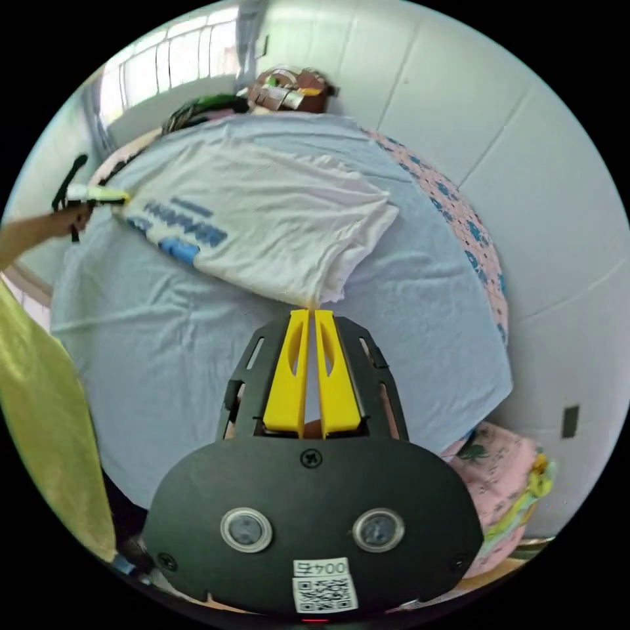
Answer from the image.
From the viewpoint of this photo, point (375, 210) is 324 mm away.
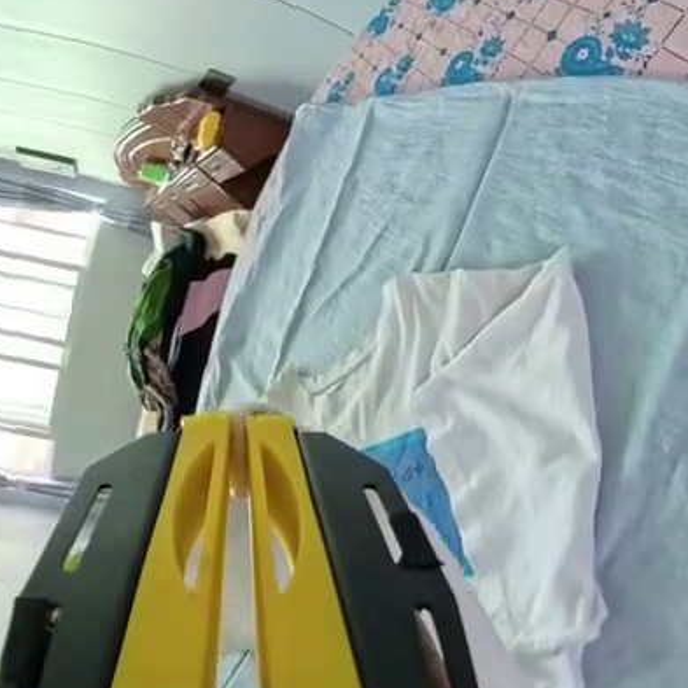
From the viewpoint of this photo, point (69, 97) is 1678 mm away.
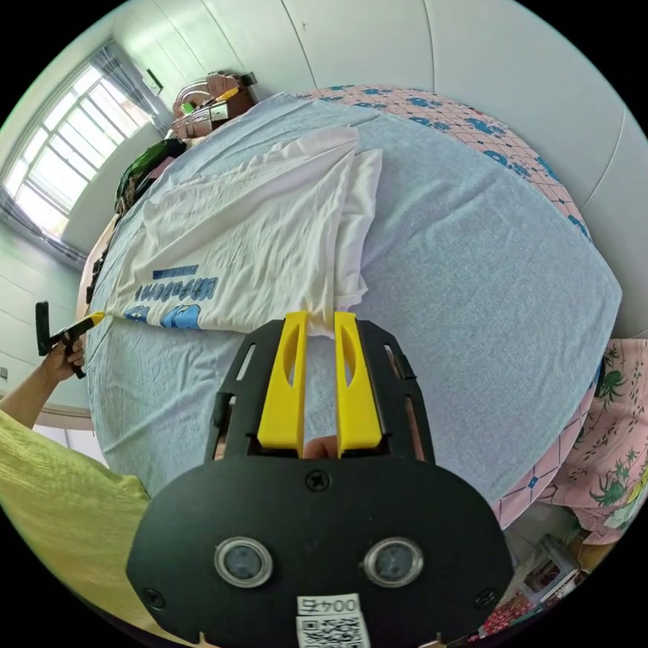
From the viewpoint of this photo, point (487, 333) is 184 mm away.
